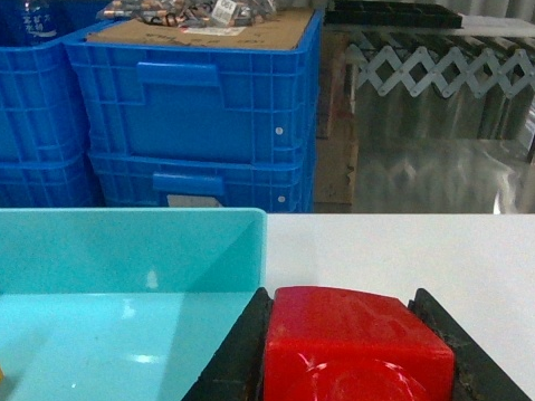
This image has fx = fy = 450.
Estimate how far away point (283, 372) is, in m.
0.072
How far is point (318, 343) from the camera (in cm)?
7.3
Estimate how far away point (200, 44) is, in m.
0.642
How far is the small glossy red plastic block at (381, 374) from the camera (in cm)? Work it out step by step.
Physical size ≈ 3.1 cm
Endpoints: (265, 374), (452, 374)
Apparent size = 452 − 265 = 187 px
Depth = focal length × physical size / apparent size = 450 × 3.1 / 187 = 7.5 cm
